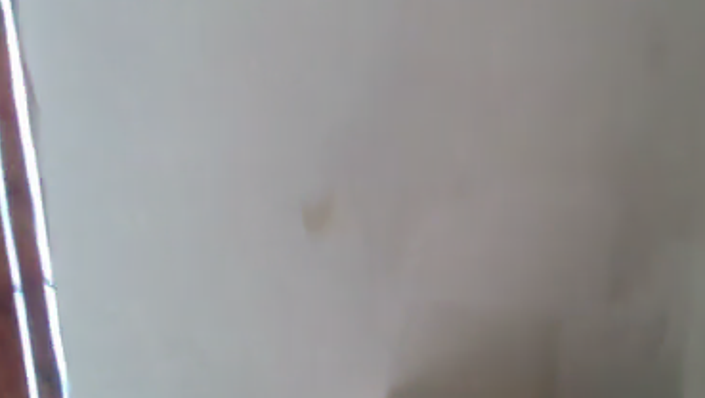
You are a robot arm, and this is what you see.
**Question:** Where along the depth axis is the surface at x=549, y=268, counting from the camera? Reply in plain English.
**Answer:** 307 mm, roughly.

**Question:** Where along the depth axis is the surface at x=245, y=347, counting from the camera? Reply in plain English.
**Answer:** 337 mm, roughly.

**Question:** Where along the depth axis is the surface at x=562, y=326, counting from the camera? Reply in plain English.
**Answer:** 311 mm, roughly.

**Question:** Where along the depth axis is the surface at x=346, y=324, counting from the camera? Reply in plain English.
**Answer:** 327 mm, roughly.

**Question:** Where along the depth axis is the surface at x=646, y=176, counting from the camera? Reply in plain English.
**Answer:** 294 mm, roughly.

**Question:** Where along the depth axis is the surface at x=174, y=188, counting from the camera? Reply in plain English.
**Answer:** 331 mm, roughly.

